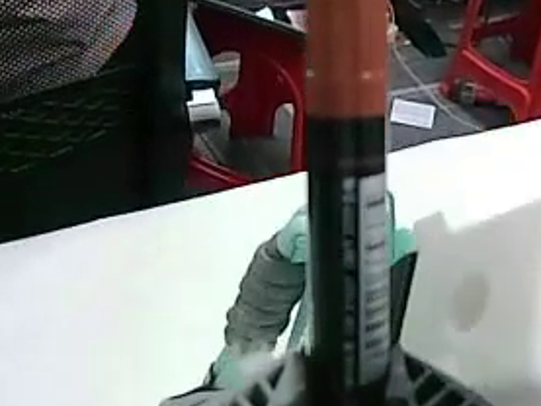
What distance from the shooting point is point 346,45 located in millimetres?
111

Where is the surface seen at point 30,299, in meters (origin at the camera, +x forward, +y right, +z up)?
(0.482, -0.125, -0.051)

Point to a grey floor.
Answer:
[424,94]

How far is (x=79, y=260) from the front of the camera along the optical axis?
504mm

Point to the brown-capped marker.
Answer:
(344, 125)

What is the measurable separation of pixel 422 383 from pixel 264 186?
432 millimetres

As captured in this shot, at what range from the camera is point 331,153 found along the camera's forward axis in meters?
0.116

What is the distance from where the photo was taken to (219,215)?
0.529m

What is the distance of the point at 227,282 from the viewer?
485mm

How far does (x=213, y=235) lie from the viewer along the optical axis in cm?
51.5

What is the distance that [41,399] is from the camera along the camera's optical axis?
431 millimetres

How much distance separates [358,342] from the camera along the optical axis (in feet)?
0.402

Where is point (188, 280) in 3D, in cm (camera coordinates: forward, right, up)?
(48.8, -4.4, -4.2)
